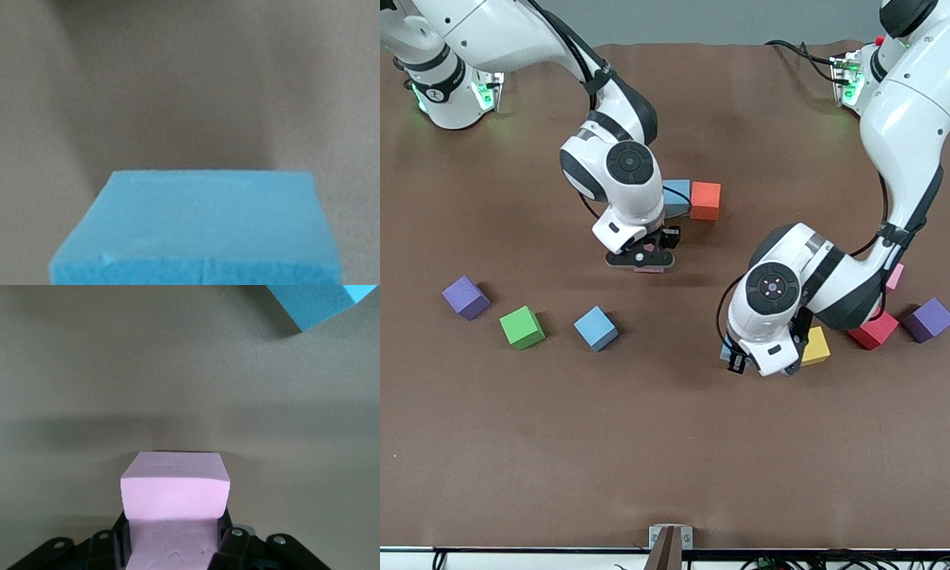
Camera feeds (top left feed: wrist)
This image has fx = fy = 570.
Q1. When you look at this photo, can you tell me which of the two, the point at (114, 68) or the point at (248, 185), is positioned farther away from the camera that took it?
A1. point at (114, 68)

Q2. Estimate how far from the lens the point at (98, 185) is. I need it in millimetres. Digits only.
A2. 222

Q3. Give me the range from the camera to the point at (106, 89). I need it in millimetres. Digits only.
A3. 212

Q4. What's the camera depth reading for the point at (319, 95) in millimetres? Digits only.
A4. 203

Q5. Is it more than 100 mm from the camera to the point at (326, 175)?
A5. Yes.

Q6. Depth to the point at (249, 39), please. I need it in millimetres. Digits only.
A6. 201

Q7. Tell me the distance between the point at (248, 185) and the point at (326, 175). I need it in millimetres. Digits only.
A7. 69

